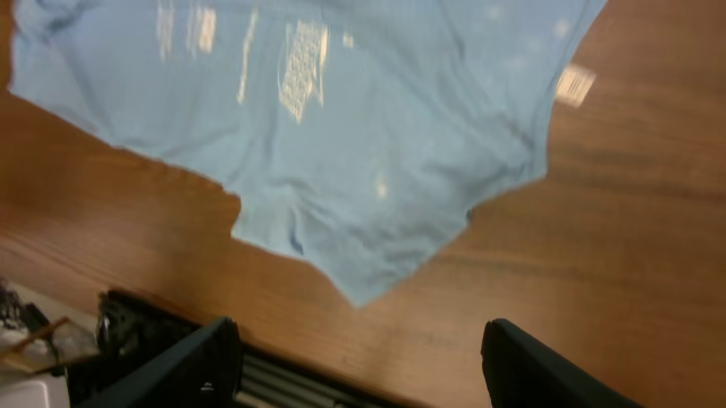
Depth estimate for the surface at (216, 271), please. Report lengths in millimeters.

478

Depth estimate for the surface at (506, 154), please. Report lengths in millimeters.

339

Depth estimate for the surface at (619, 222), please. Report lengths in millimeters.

318

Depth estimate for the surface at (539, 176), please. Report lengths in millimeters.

333

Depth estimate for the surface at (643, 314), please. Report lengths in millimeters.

323

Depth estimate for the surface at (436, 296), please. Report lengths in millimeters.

384

